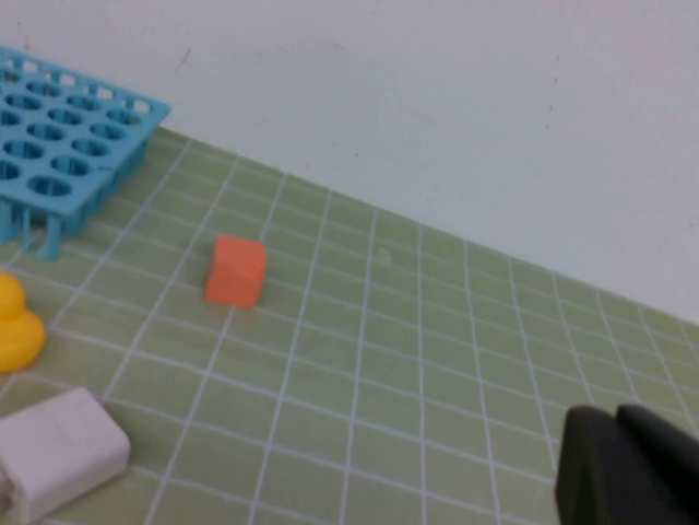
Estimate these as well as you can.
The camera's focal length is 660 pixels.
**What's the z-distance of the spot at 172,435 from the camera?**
Approximately 14.7in.

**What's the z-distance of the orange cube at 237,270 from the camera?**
Approximately 18.4in.

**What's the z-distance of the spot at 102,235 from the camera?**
Approximately 19.6in.

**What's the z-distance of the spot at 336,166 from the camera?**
Approximately 26.5in.

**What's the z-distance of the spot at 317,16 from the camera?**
Approximately 23.6in.

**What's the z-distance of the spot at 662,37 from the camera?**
Approximately 22.6in.

